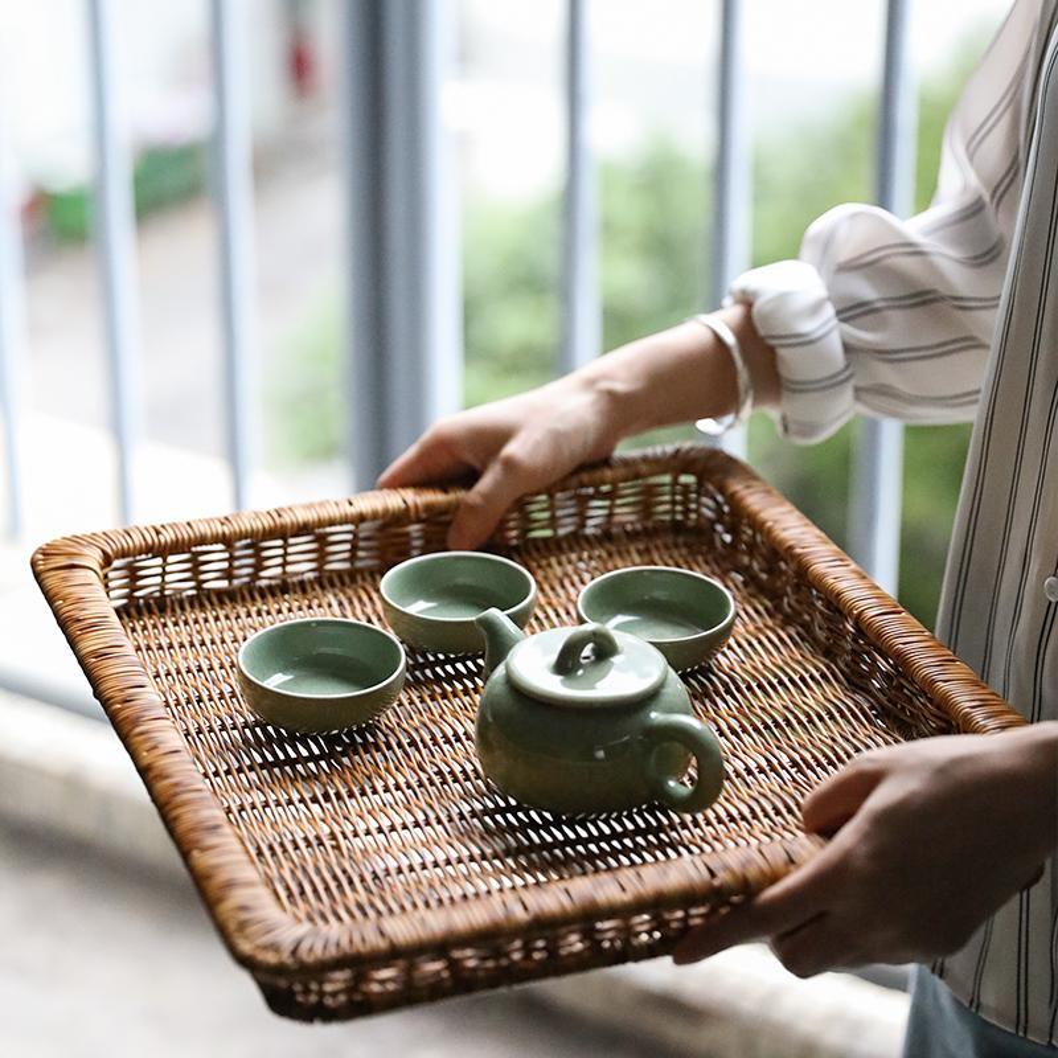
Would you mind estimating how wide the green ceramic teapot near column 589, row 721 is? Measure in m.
0.108

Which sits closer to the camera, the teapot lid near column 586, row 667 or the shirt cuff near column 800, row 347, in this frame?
teapot lid

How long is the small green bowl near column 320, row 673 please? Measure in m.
0.075

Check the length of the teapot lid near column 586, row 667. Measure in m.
0.068

